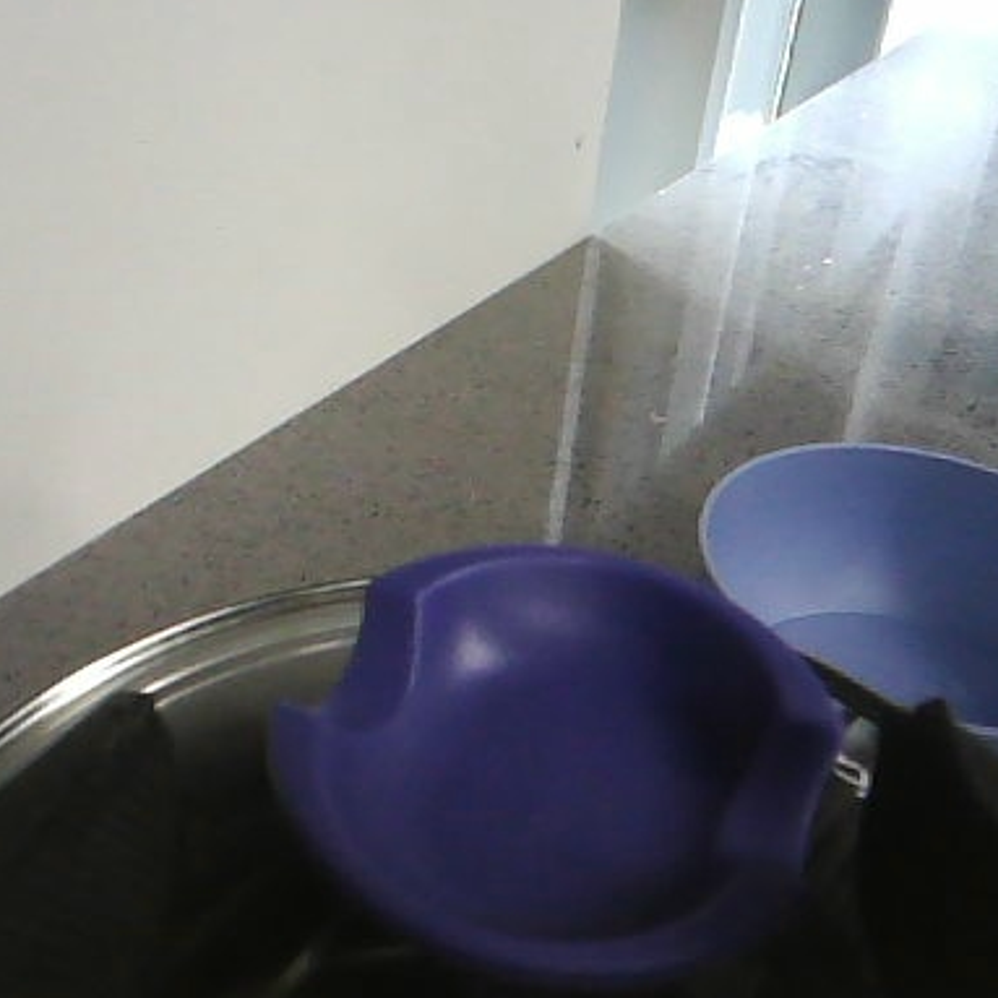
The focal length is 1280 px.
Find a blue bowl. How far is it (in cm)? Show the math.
Location: (561, 769)
Endpoints: (323, 706), (807, 835)
Apparent span = √((807 - 323)² + (835 - 706)²) = 501 px
Actual span ≈ 5.1 cm
Distance = focal length · actual span / apparent span = 1280 · 5.1 / 501 = 13.0 cm
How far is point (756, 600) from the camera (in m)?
0.44
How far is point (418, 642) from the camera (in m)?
0.14
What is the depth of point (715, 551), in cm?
41.2
